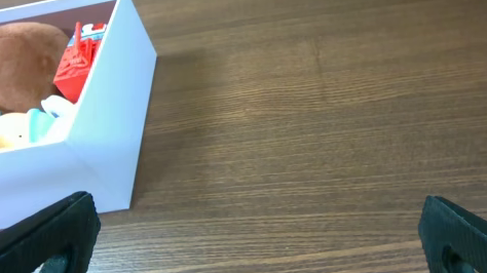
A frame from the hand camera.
Prompt: What distance is the plush near column 17, row 52 from the robot's fingertips in metres? Digits only.
Response: 0.294

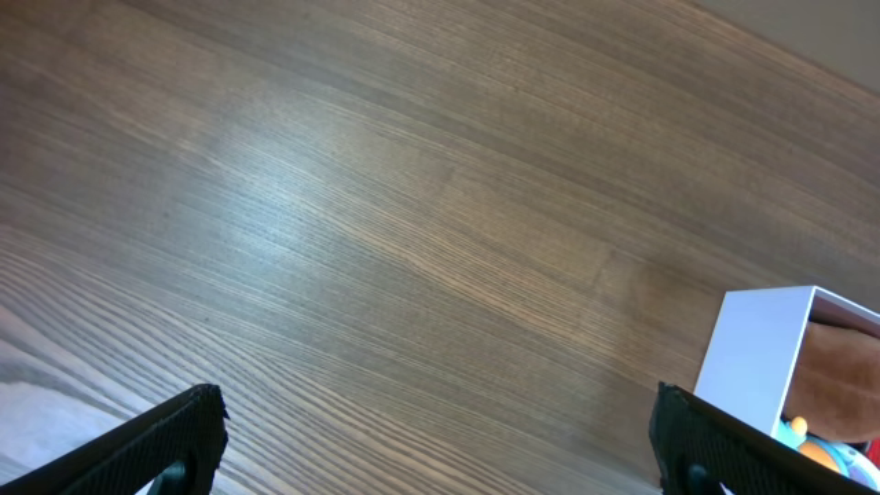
Prompt: What distance is the plush from the robot's fingertips in metres? Digits only.
Response: 0.393

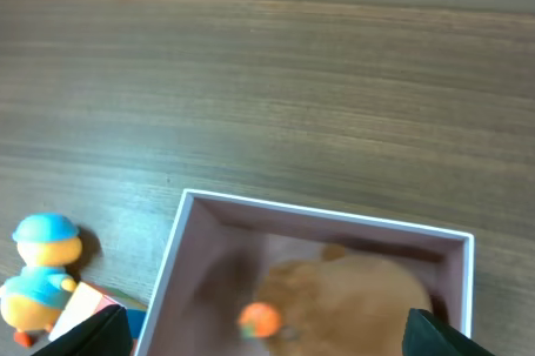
Prompt: What distance is the plush near column 343, row 297 from the robot's fingertips in metres? Digits only.
Response: 0.167

